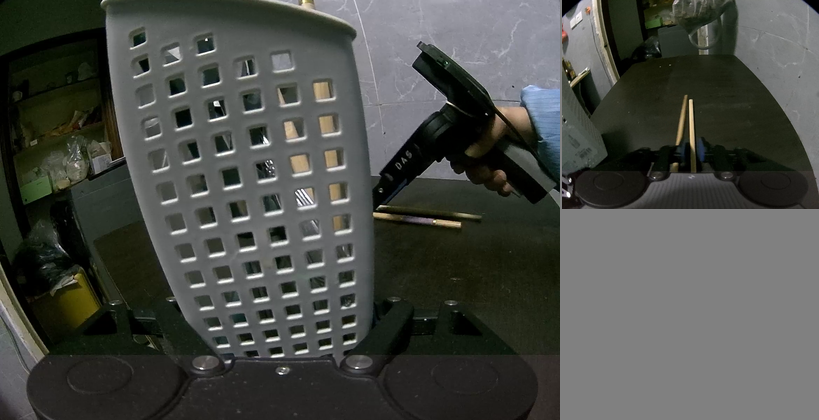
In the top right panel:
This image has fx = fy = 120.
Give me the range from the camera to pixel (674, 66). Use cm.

Looks like 41.7 centimeters.

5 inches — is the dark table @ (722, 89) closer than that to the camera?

No

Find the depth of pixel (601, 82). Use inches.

I'd estimate 32.8 inches.

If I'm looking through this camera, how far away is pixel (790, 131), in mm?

About 174 millimeters.

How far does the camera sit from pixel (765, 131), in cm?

Its depth is about 18.3 centimeters.

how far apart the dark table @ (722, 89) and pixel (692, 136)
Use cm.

Estimated: 15.2 centimeters.

